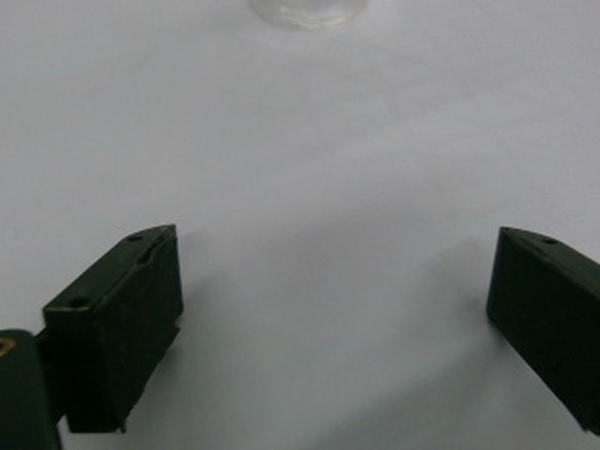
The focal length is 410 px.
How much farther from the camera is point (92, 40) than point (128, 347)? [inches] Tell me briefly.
Just about 3.6 inches.
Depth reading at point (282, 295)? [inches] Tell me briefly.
Roughly 4.4 inches.
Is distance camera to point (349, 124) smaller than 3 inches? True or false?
false
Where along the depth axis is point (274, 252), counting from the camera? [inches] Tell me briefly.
Point (274, 252) sits about 4.6 inches away.
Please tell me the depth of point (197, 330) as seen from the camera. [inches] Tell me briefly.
Maybe 4.2 inches.
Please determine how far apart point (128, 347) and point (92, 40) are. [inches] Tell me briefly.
Best guess: 5.6 inches.
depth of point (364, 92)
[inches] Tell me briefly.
Estimated at 5.7 inches.
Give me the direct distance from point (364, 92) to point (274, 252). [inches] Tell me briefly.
About 2.7 inches, straight-line.
